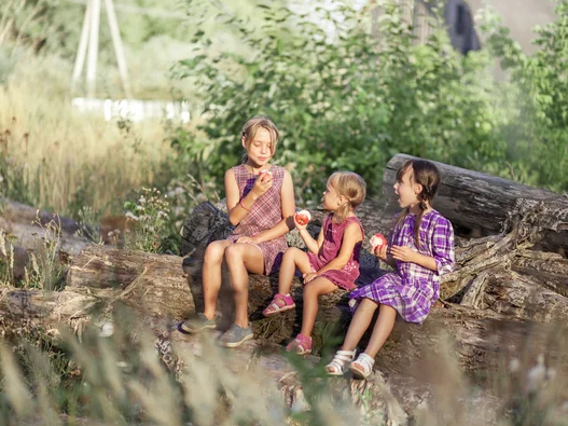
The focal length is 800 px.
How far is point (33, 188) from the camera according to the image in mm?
8631

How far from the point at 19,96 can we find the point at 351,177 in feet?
28.4

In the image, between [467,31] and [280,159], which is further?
[467,31]

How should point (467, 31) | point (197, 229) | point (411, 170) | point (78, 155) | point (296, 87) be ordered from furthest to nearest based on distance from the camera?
point (467, 31)
point (78, 155)
point (296, 87)
point (197, 229)
point (411, 170)

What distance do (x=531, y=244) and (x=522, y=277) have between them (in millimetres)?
606

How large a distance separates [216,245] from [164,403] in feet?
8.08

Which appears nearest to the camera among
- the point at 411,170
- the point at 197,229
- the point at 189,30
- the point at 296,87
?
the point at 411,170

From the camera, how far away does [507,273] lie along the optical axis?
192 inches

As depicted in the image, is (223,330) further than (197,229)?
No

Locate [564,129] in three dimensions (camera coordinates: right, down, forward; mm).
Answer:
(3271, -969, 9434)

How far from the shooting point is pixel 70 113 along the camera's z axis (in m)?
12.4

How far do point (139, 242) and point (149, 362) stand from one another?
3865 mm

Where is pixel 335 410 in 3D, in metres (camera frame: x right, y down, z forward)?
(0.14, 0.54, 2.21)

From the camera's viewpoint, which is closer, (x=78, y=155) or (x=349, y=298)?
(x=349, y=298)

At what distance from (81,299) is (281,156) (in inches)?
150

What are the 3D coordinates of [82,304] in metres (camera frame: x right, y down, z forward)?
(-1.20, 0.55, 4.77)

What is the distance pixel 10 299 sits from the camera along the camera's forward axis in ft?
15.8

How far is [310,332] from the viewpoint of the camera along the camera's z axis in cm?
445

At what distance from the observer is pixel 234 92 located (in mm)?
8315

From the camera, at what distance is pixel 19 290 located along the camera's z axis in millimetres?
4894

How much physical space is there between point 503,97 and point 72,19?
23.3 m

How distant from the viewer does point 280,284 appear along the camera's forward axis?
454 cm

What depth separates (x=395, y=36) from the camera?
8893mm
